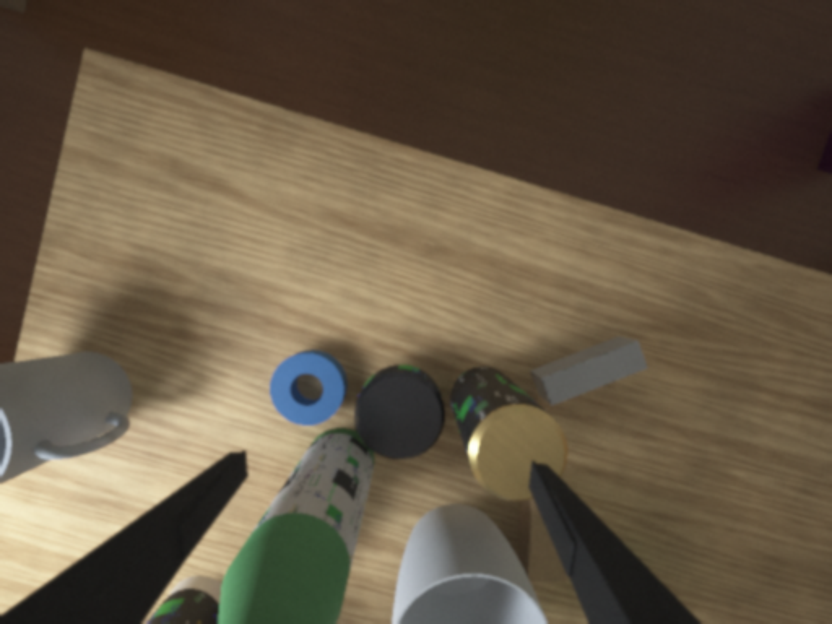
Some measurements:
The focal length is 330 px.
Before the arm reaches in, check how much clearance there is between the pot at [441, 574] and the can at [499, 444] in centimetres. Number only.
7.1
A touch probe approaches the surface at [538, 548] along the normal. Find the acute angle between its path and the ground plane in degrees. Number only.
88
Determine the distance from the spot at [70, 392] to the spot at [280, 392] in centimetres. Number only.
16.5
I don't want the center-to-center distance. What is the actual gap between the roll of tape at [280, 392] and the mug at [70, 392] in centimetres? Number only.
12.7
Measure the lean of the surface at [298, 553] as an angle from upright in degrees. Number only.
27
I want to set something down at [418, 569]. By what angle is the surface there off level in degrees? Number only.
87
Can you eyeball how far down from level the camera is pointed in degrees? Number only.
86
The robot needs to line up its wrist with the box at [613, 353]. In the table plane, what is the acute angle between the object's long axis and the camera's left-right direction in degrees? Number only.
22
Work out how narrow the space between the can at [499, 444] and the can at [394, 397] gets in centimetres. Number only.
0.7
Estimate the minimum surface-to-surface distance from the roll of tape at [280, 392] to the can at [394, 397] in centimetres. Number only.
1.4
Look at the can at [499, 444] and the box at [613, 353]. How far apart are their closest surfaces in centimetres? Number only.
2.2
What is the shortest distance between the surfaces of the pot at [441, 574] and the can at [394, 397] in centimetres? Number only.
6.6
